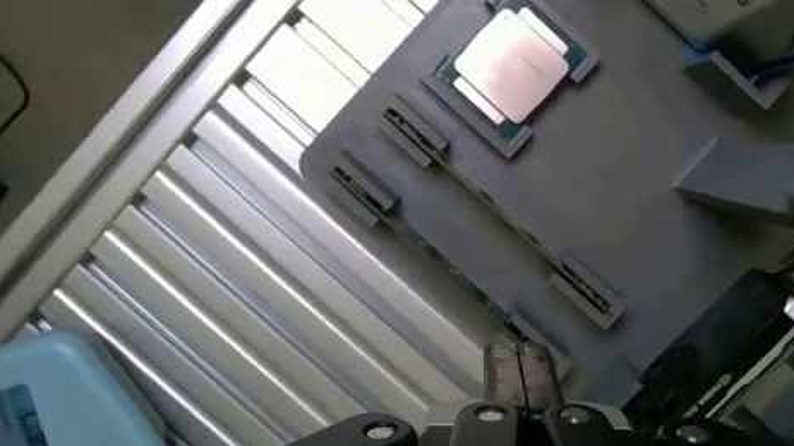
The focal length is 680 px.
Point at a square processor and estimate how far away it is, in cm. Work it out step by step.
Location: (510, 66)
Opposite edges: (478, 105), (546, 26)
Apparent span = sqrt((546 - 478)**2 + (105 - 26)**2) = 104 px
Physical span ~ 4.8 cm
Distance from the camera = focal length * physical span / apparent span = 680 * 4.8 / 104 = 31.4 cm
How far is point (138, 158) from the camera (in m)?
0.343
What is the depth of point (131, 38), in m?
1.156
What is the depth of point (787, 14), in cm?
23.7
